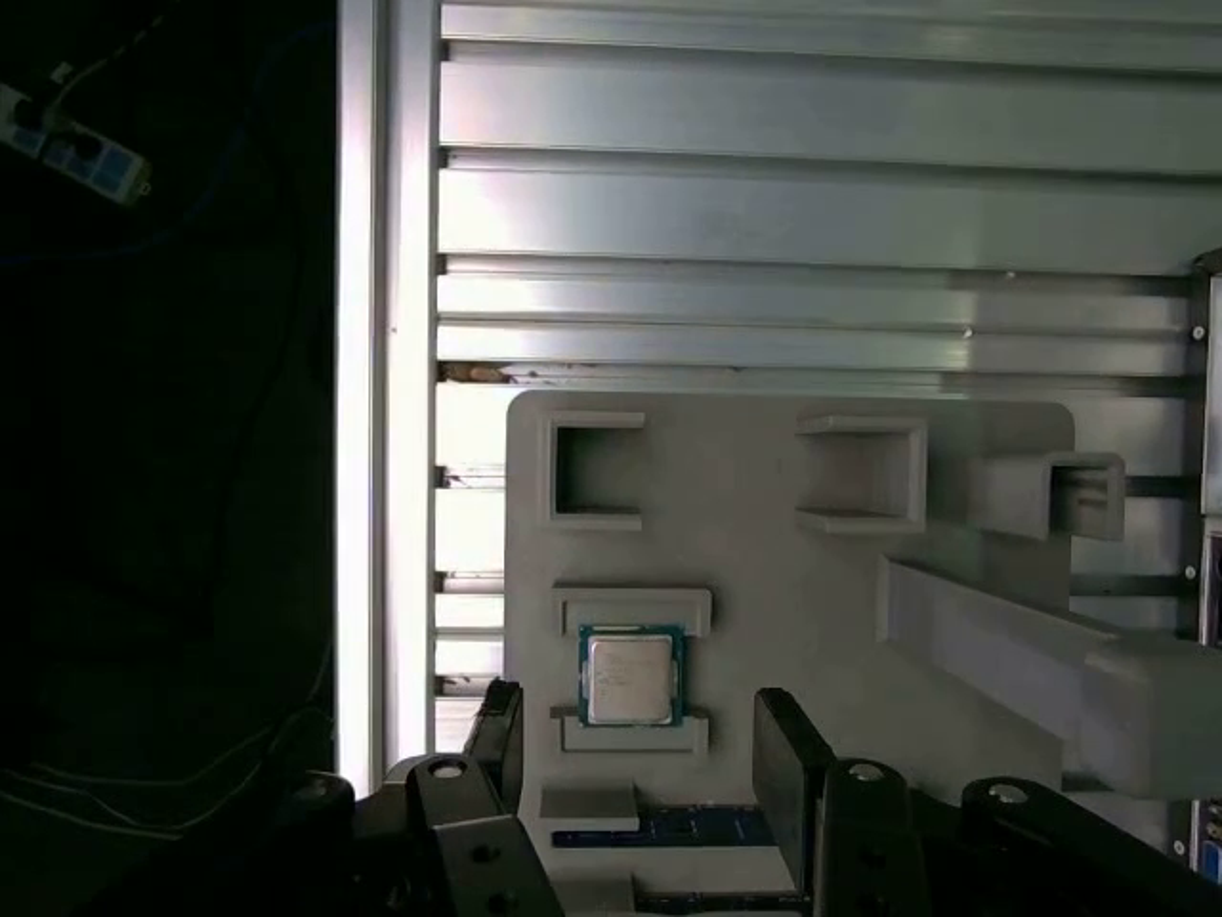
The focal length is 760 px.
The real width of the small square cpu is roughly 3.7 centimetres.
